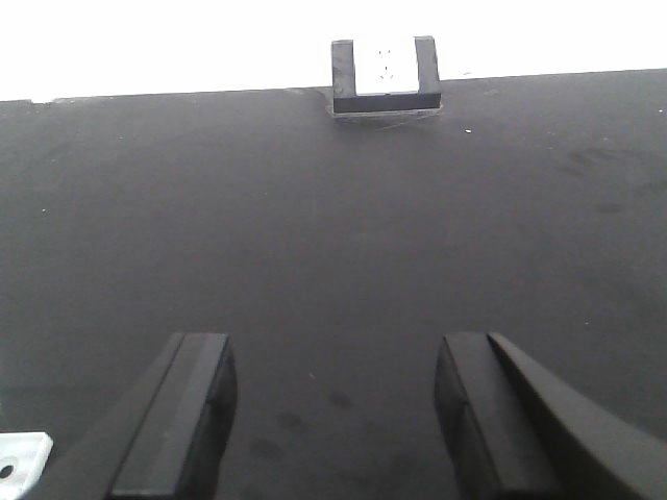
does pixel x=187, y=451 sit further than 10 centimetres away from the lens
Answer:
No
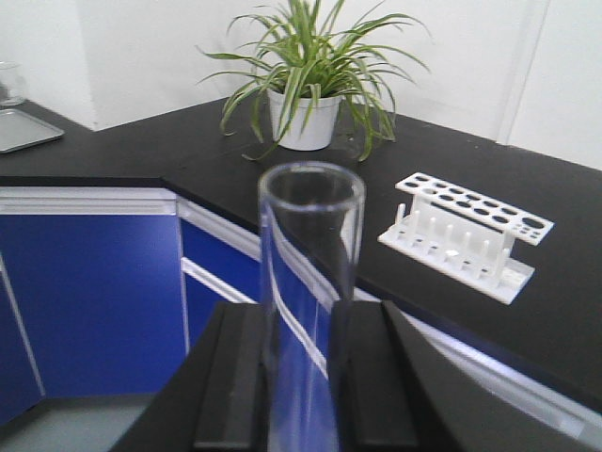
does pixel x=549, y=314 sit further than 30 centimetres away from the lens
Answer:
Yes
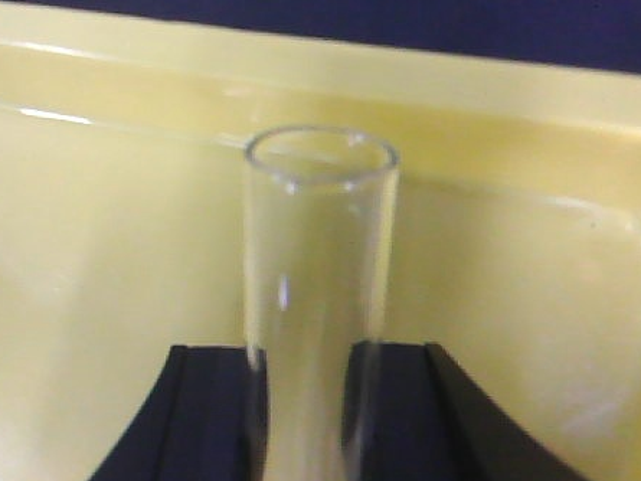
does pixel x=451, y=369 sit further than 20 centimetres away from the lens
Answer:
No
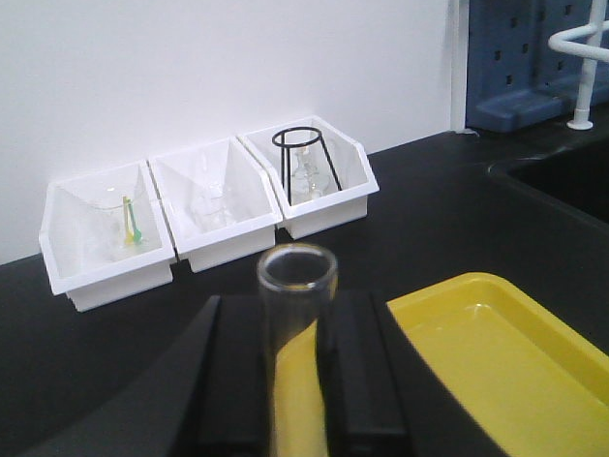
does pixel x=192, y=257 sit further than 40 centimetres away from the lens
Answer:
Yes
